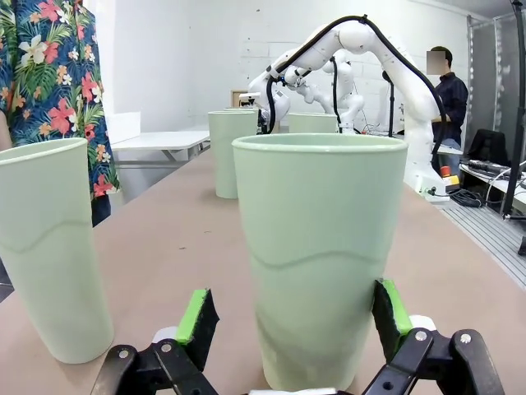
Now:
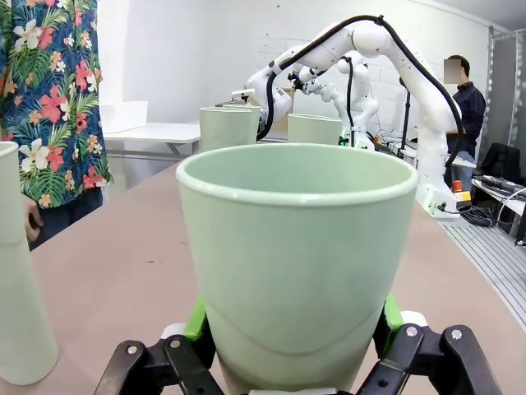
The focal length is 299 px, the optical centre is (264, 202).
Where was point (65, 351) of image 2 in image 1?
[123, 327]
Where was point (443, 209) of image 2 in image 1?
[433, 193]
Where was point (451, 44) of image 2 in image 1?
[431, 35]
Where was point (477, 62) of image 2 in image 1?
[458, 52]
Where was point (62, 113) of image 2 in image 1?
[71, 124]
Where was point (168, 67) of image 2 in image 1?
[155, 77]
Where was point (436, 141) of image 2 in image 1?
[421, 130]
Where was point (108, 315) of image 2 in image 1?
[157, 293]
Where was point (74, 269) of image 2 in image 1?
[113, 260]
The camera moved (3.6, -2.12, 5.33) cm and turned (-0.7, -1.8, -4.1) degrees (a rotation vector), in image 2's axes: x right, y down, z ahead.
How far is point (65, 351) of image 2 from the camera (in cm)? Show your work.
Match in image 1: (123, 327)
Lens distortion: too large to triangulate
Depth ≈ 18.2 cm
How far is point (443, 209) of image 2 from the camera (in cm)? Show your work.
Match in image 1: (433, 193)
Lens distortion: too large to triangulate
Depth ≈ 85.1 cm
